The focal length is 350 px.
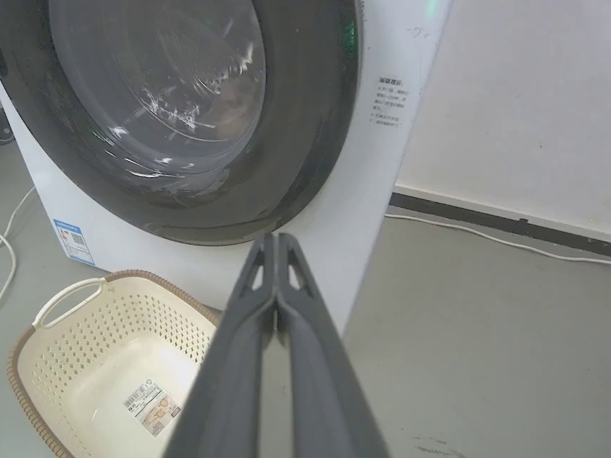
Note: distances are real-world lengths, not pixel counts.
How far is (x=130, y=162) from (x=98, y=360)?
0.358 metres

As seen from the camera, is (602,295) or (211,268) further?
(602,295)

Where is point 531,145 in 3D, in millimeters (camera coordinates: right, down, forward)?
(531, -197, 862)

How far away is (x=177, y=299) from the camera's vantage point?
1.791 feet

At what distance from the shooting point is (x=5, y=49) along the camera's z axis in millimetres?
399

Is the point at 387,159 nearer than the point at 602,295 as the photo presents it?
Yes

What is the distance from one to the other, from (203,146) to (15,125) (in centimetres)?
33.7

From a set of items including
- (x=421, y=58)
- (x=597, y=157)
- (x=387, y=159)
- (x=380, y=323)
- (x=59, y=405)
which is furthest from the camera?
(x=597, y=157)

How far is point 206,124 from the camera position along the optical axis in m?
0.468

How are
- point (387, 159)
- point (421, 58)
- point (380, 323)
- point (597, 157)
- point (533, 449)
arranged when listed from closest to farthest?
point (421, 58), point (387, 159), point (533, 449), point (380, 323), point (597, 157)

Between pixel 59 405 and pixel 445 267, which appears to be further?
pixel 445 267

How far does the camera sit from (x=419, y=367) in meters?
0.672

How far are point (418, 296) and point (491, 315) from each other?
0.154m

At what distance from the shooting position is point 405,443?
564mm

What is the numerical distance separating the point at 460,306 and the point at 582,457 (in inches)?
12.30

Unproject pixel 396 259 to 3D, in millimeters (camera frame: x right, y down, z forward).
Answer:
(222, 76, 891)

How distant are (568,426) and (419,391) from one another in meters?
0.250

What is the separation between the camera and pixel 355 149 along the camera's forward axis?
391 millimetres

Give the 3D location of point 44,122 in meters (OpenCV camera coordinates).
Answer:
(-0.377, -0.155, 0.455)

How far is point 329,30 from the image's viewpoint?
28.5cm

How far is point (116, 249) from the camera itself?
0.643 m

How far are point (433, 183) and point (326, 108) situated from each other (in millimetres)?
740

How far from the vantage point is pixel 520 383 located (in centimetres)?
67.0
